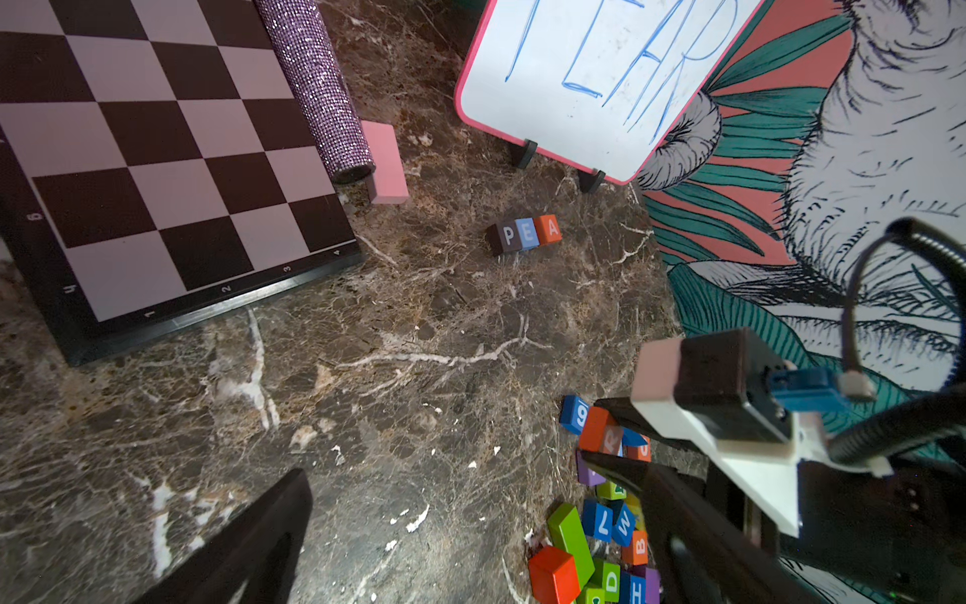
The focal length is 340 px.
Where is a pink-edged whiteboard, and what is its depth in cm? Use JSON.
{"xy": [581, 76], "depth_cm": 35.5}
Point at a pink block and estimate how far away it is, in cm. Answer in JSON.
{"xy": [387, 181], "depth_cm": 27.1}
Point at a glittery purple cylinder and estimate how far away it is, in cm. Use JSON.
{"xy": [327, 105], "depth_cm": 23.1}
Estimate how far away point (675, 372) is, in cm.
13.3
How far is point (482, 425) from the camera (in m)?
0.30
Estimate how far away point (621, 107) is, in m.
0.41
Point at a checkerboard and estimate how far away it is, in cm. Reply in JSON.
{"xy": [169, 200], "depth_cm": 17.3}
